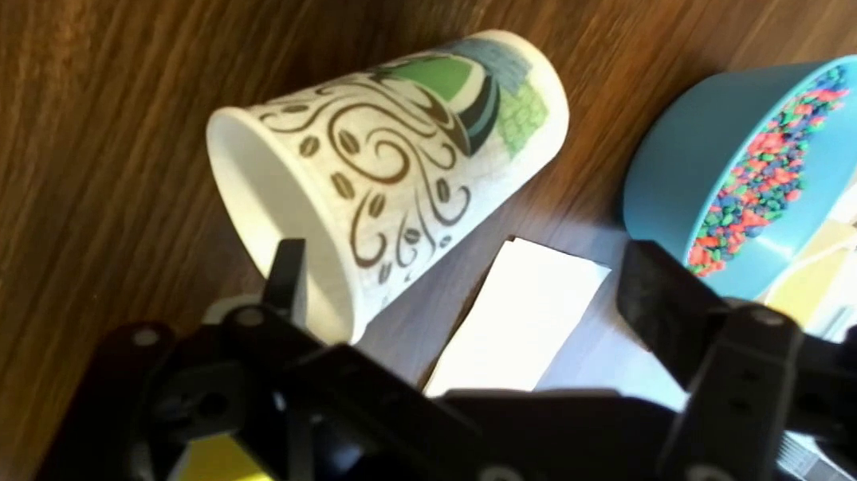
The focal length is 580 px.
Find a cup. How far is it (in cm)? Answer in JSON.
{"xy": [366, 167], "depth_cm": 15.9}
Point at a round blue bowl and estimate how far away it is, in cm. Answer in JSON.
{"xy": [702, 133], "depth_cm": 31.6}
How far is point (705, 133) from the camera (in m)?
0.315
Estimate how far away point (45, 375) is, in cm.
22.8
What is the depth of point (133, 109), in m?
0.198
